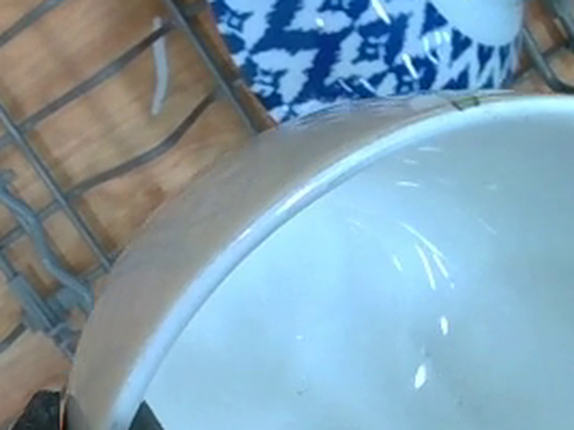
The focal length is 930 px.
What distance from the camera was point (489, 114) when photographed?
0.407 ft

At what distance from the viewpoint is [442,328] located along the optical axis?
186mm

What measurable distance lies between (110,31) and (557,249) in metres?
0.203

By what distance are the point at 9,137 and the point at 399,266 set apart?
185 mm

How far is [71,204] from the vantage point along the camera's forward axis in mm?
326

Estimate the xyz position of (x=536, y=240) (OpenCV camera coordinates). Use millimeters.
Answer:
(41, 5, 171)

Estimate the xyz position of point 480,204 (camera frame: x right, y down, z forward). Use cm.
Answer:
(3.2, -0.1, 17.0)

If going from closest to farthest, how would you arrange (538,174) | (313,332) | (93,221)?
(538,174)
(313,332)
(93,221)

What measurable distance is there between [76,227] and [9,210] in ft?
0.082

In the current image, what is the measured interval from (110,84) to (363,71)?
0.112m

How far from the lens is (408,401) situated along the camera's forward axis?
0.619 ft

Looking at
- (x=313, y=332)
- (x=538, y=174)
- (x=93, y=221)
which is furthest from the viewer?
(x=93, y=221)

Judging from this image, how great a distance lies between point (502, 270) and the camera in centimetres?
17.8

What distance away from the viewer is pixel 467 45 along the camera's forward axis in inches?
10.38

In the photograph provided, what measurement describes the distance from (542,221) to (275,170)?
6.6 centimetres

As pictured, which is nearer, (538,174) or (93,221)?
(538,174)

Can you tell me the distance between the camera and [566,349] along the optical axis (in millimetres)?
179

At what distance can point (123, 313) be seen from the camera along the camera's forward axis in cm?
12.0

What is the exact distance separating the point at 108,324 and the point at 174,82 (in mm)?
223

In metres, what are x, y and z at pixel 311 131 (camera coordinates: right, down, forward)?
(0.003, -0.011, 0.127)

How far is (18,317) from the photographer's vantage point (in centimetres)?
32.9
